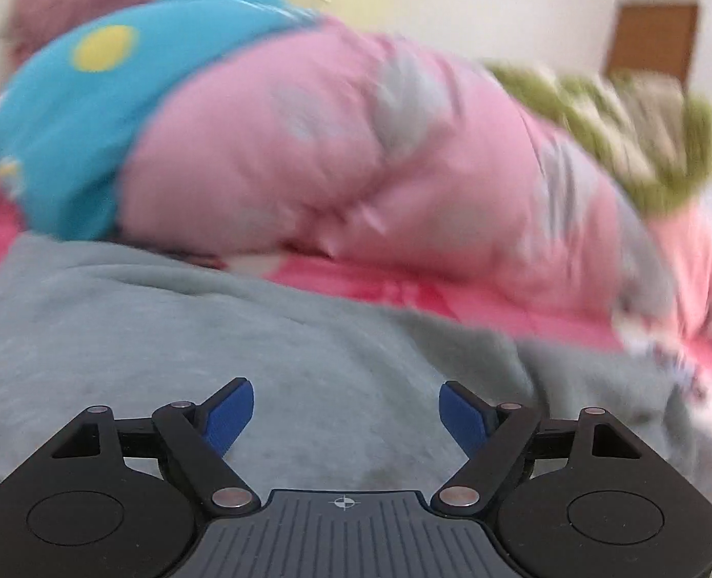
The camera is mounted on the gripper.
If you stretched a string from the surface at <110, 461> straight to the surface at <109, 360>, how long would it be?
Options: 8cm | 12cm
12cm
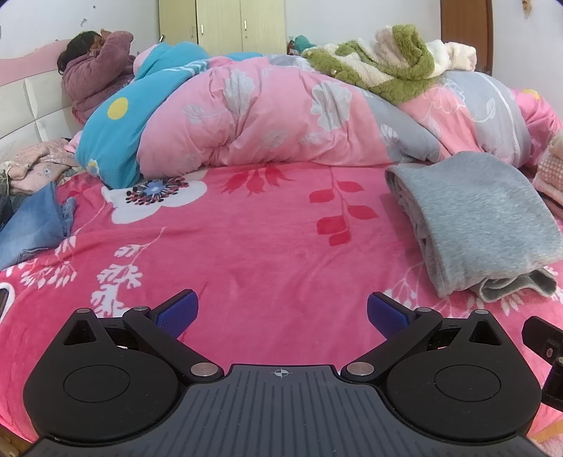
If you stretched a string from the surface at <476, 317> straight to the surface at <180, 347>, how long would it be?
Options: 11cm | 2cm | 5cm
11cm
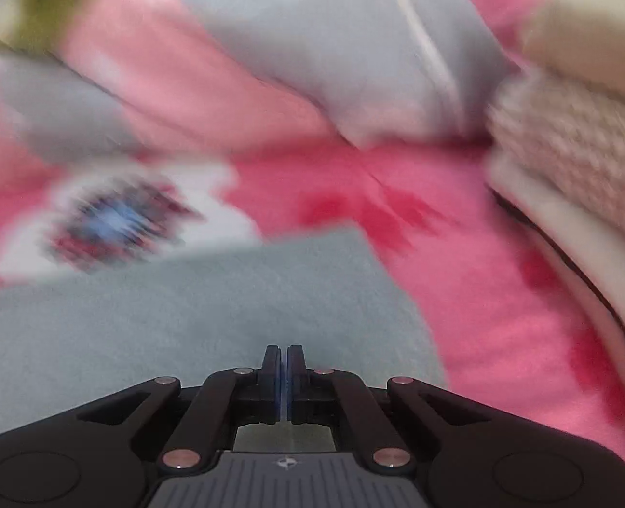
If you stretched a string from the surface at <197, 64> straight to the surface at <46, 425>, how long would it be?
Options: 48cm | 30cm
30cm
